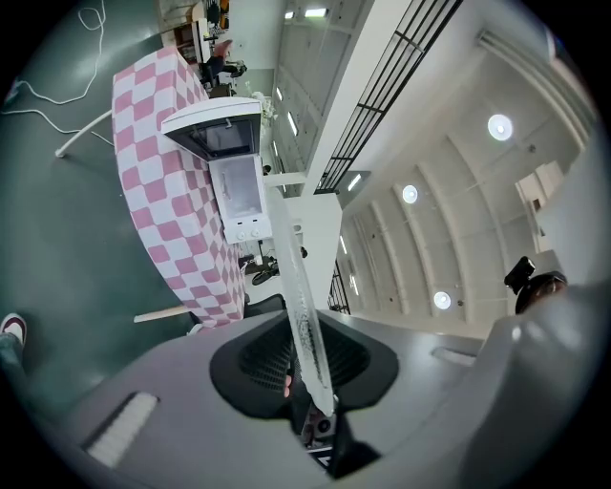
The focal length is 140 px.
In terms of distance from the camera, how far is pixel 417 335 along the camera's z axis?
5.7cm

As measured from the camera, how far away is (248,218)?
74.7 cm

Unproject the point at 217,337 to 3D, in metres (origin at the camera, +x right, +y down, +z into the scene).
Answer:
(-0.048, 0.053, 0.065)

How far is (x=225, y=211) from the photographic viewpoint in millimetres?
707

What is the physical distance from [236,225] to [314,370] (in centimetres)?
77.6

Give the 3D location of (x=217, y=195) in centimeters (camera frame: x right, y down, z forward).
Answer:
(-43.0, -23.8, 64.9)

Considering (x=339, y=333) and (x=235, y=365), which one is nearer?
(x=235, y=365)

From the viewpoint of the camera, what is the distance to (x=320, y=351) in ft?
0.280

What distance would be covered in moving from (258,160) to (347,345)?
746mm

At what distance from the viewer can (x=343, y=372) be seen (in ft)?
0.221

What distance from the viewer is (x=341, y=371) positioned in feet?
0.227

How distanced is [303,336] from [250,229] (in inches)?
29.16

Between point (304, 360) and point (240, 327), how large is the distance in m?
0.051

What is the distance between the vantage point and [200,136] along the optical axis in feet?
1.042

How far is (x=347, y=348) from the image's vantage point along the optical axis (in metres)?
0.066

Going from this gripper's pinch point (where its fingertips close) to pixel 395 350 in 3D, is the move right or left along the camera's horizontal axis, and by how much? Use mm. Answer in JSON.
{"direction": "right", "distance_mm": 36}

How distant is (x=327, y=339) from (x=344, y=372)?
0.076ft

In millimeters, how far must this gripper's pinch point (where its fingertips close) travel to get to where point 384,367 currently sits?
72

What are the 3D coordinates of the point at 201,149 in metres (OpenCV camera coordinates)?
(-0.369, -0.342, 0.412)

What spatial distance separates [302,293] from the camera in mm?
99

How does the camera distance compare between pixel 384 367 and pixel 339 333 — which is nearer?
pixel 384 367

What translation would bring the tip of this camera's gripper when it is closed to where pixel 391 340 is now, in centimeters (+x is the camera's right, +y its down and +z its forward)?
(3.9, -0.2, -5.0)
